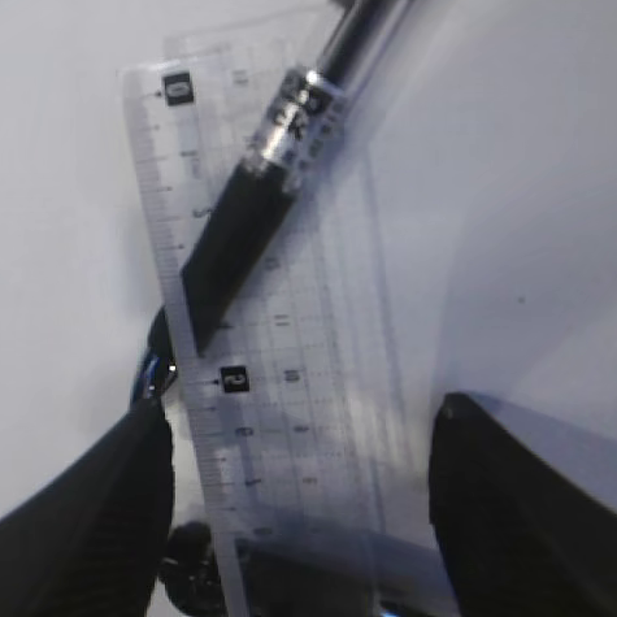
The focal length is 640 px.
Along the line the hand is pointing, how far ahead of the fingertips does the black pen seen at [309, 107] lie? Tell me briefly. The approach-axis offset between the TCP and the black pen seen at [309, 107] is 0.7 centimeters.
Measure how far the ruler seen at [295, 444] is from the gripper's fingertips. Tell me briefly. The distance from the fingertips to the ruler seen at [295, 444] is 0.6 centimeters.
